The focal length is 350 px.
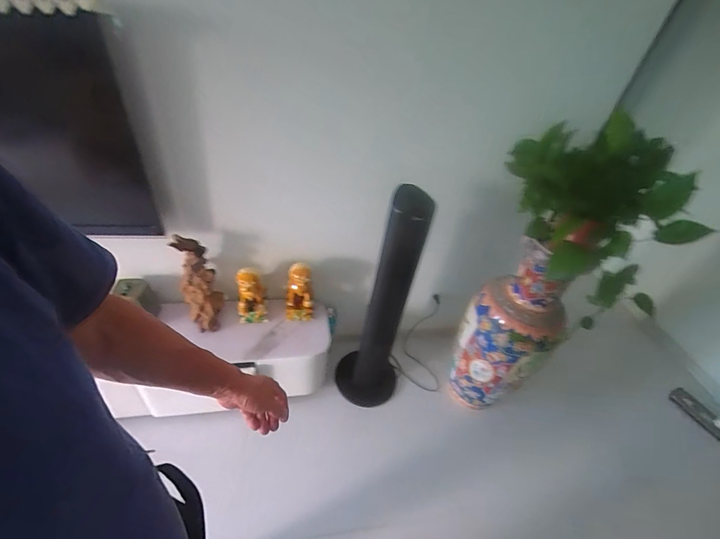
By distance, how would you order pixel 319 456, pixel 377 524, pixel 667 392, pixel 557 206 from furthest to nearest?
pixel 667 392
pixel 319 456
pixel 377 524
pixel 557 206

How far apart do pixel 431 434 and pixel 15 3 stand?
1.812m

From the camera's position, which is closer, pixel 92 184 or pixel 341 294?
pixel 92 184

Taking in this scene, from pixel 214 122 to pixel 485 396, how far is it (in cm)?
143.2

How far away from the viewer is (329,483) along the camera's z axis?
53.04 inches

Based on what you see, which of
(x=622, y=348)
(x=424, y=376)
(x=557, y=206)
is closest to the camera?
(x=557, y=206)

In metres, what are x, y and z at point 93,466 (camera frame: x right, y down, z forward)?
(-0.168, 0.124, 0.221)

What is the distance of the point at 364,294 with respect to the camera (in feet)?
5.056

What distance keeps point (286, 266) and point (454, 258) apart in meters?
0.726

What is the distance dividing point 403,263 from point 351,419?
2.469ft

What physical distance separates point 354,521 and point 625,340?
2013mm

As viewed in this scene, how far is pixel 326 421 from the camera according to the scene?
1522 millimetres

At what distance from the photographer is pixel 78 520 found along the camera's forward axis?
203 millimetres

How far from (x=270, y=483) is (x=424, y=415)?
70.8 cm

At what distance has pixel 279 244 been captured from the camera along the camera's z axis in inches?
51.87

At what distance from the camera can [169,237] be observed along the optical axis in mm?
1159

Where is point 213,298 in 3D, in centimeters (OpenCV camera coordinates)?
(-56.6, 11.2, 135.3)

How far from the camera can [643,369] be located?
208.5 centimetres

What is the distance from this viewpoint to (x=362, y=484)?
135.9 centimetres

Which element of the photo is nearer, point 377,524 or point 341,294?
point 377,524

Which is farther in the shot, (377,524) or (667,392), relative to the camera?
(667,392)

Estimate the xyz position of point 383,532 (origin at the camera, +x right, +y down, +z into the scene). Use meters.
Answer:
(0.082, 0.929, 1.238)

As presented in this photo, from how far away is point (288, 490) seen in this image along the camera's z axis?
1.300 metres
